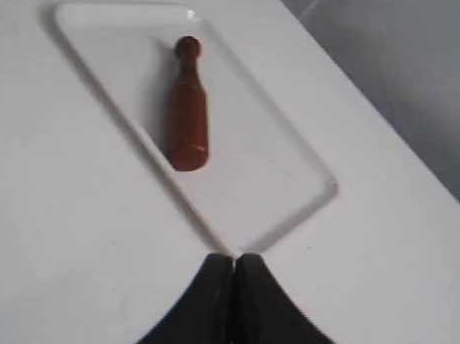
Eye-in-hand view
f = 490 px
I'd like to know the width of the pestle. In centimetres, please. Roughly is fine. Say it as you would aloud. three centimetres
From where this photo was taken, how far away is the pestle in centimetres? Roughly is fine. Say it as you would aloud. thirty-seven centimetres
What's the z-distance of the tray from the camera in centimetres? Roughly is fine. Say it as you would aloud. forty-three centimetres
